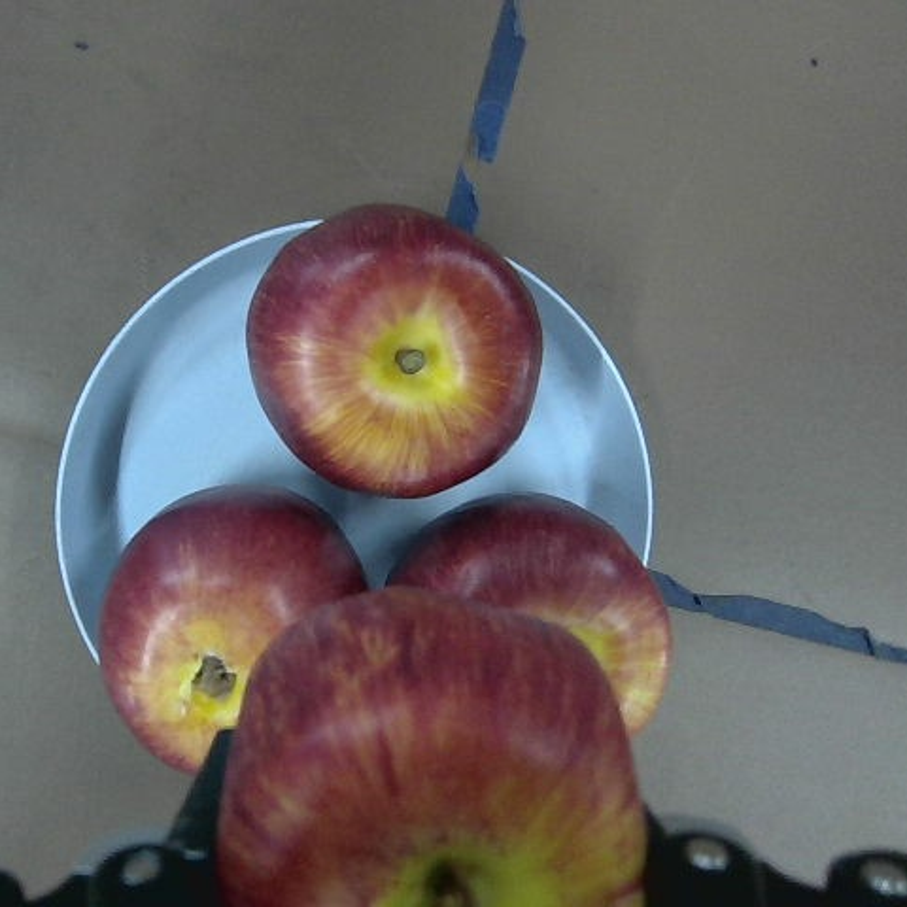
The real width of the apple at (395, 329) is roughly 3 inches.
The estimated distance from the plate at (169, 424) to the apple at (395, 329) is 4 inches.
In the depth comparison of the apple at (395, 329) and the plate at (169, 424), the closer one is the apple.
